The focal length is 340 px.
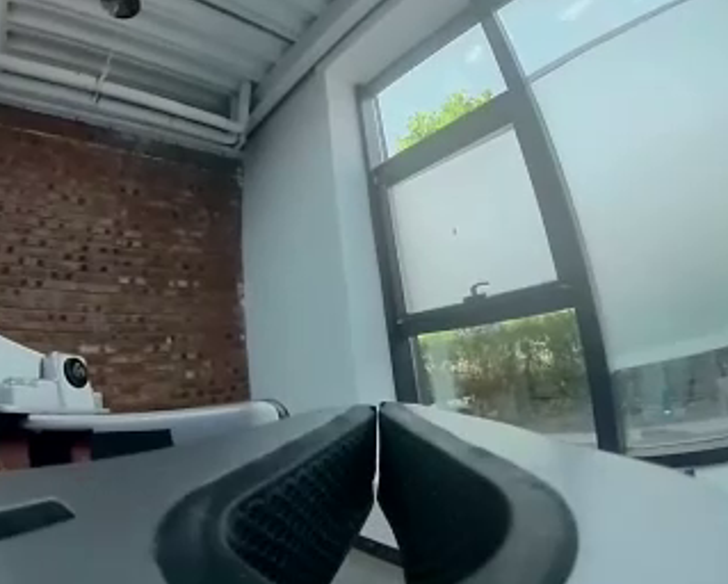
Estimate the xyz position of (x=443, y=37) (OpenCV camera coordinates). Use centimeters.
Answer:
(42.7, -137.1, 151.3)

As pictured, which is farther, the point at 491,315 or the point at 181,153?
the point at 181,153

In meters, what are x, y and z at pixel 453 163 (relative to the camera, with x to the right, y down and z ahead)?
(0.424, -0.609, 1.516)

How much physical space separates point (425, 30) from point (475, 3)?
12.67 inches

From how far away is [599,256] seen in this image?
3.600 feet

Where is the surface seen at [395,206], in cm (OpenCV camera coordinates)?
(17.0, -45.6, 178.4)

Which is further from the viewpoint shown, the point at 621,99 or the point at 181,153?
the point at 181,153

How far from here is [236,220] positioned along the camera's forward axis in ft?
8.086

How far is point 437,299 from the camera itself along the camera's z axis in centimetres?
159.2

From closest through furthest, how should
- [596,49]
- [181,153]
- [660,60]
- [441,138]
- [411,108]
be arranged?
[660,60]
[596,49]
[441,138]
[411,108]
[181,153]

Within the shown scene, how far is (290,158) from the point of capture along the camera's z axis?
200.8cm

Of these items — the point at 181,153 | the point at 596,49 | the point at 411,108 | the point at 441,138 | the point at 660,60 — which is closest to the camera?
the point at 660,60

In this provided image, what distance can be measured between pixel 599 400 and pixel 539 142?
98.8 centimetres

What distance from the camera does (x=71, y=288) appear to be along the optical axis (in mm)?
1637

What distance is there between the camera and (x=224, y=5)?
58.28 inches

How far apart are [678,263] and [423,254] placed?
1.082 metres

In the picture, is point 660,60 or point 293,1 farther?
point 293,1

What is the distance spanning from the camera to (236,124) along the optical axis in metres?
2.112

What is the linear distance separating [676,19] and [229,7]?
2.237m

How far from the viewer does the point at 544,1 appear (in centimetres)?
113.2

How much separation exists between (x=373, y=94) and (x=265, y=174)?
0.914 meters

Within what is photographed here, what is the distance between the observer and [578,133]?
3.658 ft

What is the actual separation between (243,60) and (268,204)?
1010 mm
